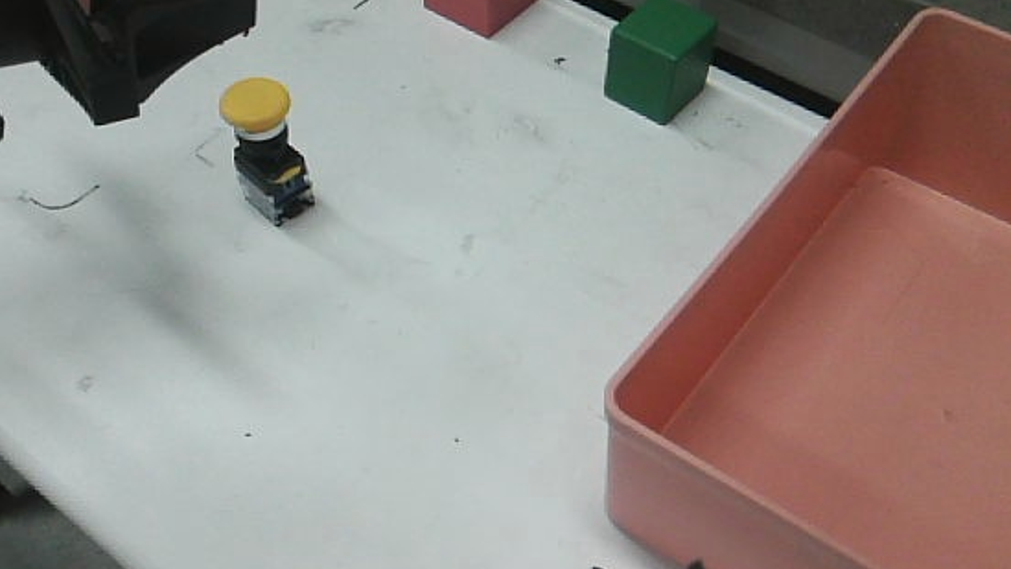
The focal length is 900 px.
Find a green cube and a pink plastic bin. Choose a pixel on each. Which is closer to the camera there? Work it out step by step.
Green cube: at (663, 43), depth: about 54.4 cm
Pink plastic bin: at (835, 420), depth: about 45.8 cm
Depths: 45.8 < 54.4
Answer: pink plastic bin
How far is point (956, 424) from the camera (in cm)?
45.5
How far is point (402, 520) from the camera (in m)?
0.437
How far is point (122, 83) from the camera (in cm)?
36.8
